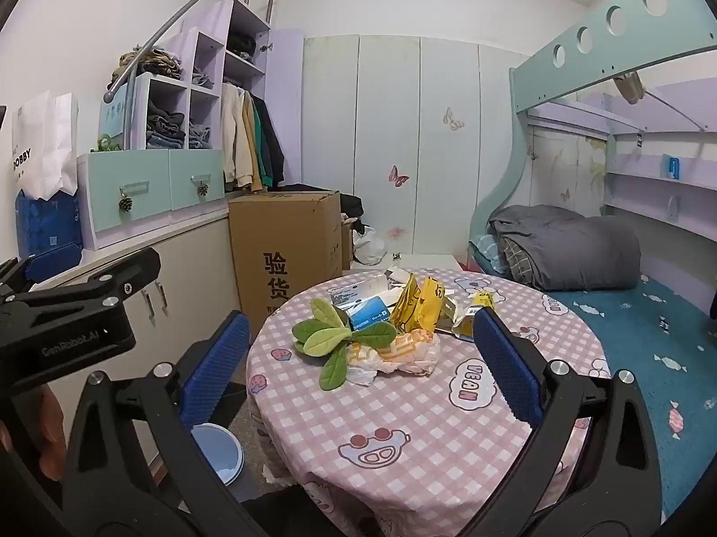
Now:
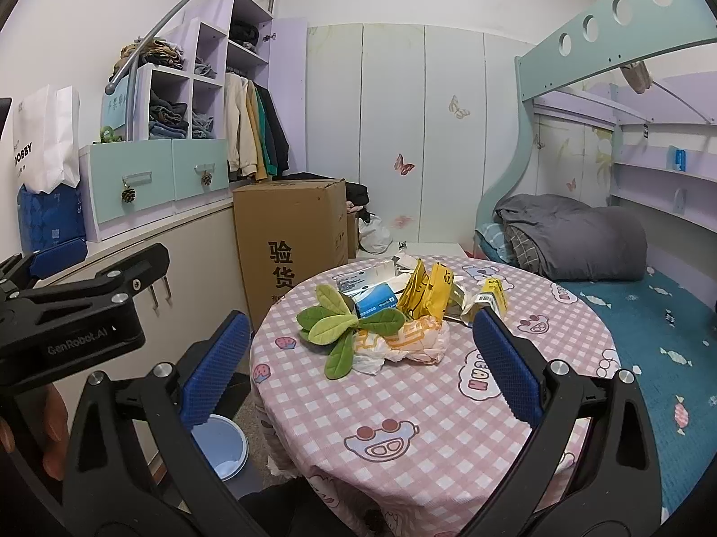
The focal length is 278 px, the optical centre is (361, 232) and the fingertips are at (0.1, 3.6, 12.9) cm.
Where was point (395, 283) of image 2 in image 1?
[388, 297]
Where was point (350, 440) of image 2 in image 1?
[344, 448]
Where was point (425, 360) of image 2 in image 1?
[416, 371]
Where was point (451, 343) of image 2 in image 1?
[442, 355]
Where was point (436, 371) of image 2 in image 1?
[427, 382]
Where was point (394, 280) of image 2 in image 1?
[386, 294]
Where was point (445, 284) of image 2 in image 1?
[436, 298]
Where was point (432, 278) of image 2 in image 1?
[424, 292]
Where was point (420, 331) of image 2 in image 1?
[411, 344]
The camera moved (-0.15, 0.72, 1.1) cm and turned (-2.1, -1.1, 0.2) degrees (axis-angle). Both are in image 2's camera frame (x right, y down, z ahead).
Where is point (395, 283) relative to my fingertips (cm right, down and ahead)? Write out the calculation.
Match in image 1: (388, 297)
Lens distortion: small
With the camera's turn undone = (388, 297) rotated by (2.1, 1.1, -0.2) degrees = (393, 286)
Parallax in y = 286 - 283 = 3 px, too small to triangulate
Depth: about 38.9 cm
Right of the camera: about 4.8 cm
Down from the camera: about 7.4 cm
From the fingertips = (right, down, depth) - fingertips = (4.8, 7.4, 38.9) - (0.1, 3.6, 12.9) = (4.7, 3.8, 26.0) cm
Is that point where the fingertips would close? no
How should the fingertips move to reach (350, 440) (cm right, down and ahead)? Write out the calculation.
Match in image 1: (344, 448)
Lens distortion: too large to triangulate
Depth: about 19.6 cm
Right of the camera: about -1.0 cm
Down from the camera: about 18.6 cm
From the fingertips = (right, down, depth) - fingertips = (-1.0, 18.6, 19.6) - (0.1, 3.6, 12.9) = (-1.1, 15.0, 6.7) cm
Is that point where the fingertips would close? no
